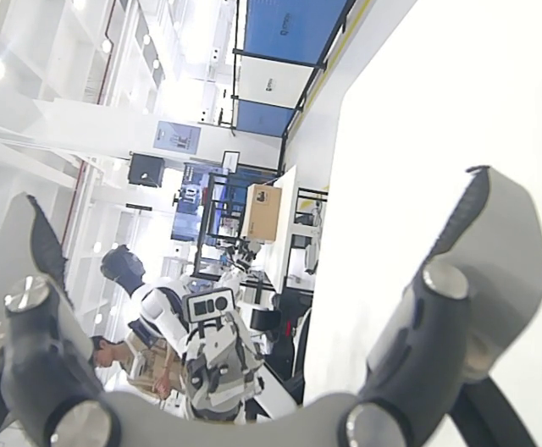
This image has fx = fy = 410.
Less than 8.6 meters between the lens and the spot at 80,71? Write 1 for yes and 0 for no. 1
How far away from the viewer does the spot at 406,19 sit, in meters? Answer in a sentence. The camera is 0.52 meters from the spot at 406,19.
Which is further into the scene, the spot at 154,97 or the spot at 331,385? Answer in a sentence. The spot at 154,97 is further away.
Range to the spot at 206,39, in meters? Tell me briefly. Roughly 5.39 meters.
please estimate depth for the spot at 26,30
Report lengths in meters. Answer in a sentence. I'd estimate 4.13 meters.
Give me the range from the camera to the spot at 129,141. Report lengths in meters. Answer in a sentence. The spot at 129,141 sits about 4.29 meters away.
